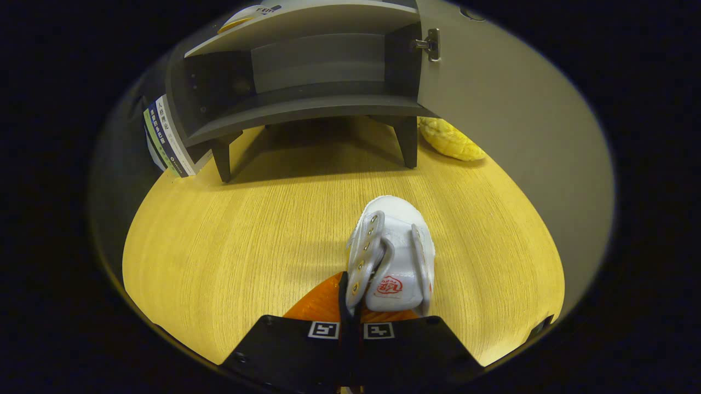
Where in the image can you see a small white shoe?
[395, 251]

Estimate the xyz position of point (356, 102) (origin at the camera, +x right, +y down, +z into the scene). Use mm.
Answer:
(1, -137, 178)

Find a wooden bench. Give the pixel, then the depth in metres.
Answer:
(219,246), 0.186 metres

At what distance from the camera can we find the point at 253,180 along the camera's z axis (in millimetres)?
268

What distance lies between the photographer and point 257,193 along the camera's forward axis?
248 mm

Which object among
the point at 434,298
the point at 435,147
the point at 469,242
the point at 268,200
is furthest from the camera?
the point at 435,147

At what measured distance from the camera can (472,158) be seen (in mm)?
282

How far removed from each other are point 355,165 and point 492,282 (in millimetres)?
275

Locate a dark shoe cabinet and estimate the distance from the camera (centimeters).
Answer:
(306,104), 18.1 centimeters

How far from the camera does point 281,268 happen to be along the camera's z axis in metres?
0.175

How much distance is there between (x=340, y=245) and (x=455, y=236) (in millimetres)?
139

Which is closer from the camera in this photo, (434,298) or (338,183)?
(434,298)

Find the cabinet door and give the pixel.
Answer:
[493,109]

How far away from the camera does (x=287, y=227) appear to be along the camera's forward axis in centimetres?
20.9

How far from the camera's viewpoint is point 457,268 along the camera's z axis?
165mm

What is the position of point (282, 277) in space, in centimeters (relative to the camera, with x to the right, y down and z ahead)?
(-7.8, 9.1, 16.8)

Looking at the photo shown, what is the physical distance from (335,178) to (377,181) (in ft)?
0.202

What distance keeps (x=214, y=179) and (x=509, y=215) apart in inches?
20.97

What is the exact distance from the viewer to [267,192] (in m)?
0.248

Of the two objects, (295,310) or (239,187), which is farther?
(239,187)

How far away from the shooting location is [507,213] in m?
0.212
